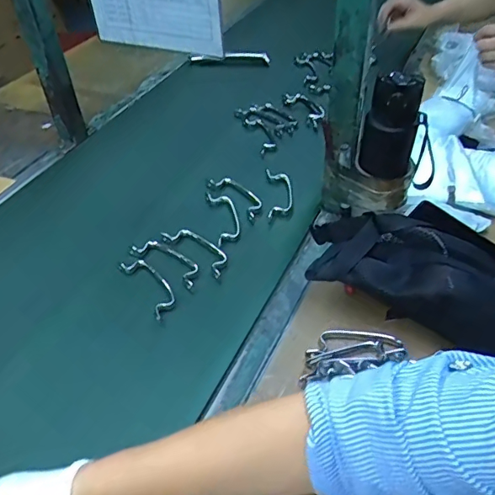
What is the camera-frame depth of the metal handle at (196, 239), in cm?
71.0
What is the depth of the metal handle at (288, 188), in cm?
80.9
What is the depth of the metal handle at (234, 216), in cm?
76.0
